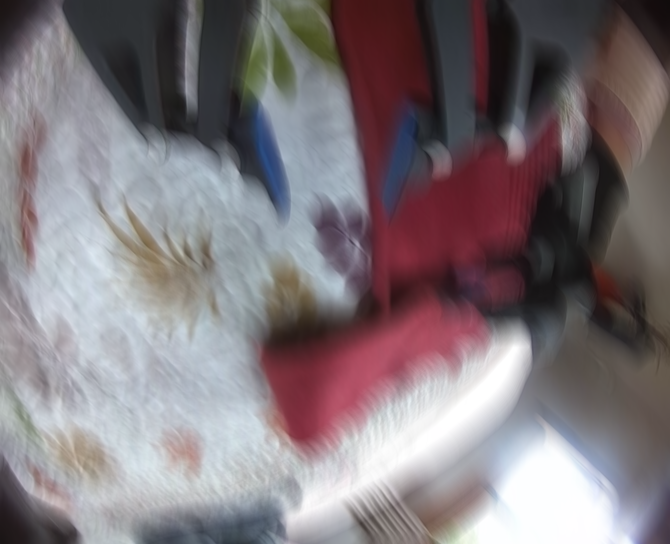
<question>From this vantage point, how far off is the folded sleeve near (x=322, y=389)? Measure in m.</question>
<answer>0.201 m</answer>
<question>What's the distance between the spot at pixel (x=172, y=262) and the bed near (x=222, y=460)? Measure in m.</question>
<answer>0.278 m</answer>
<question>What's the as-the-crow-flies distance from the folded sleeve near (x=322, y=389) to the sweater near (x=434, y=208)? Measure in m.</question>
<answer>0.196 m</answer>
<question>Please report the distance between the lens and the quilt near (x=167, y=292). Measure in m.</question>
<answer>0.140 m</answer>
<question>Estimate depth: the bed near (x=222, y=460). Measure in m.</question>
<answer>0.243 m</answer>
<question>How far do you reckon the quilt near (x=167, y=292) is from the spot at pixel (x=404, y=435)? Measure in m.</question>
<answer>0.640 m</answer>
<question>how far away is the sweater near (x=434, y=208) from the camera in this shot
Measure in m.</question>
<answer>0.234 m</answer>
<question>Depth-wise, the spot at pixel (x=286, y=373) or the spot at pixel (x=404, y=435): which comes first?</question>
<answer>the spot at pixel (x=286, y=373)</answer>
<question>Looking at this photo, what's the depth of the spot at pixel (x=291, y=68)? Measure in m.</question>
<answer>0.122 m</answer>
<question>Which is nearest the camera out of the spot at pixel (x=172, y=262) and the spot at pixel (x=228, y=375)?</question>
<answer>the spot at pixel (x=172, y=262)</answer>
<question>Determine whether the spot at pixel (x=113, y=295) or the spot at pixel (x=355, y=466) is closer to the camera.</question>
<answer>the spot at pixel (x=113, y=295)</answer>
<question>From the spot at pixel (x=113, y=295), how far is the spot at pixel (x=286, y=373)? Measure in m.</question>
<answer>0.144 m</answer>
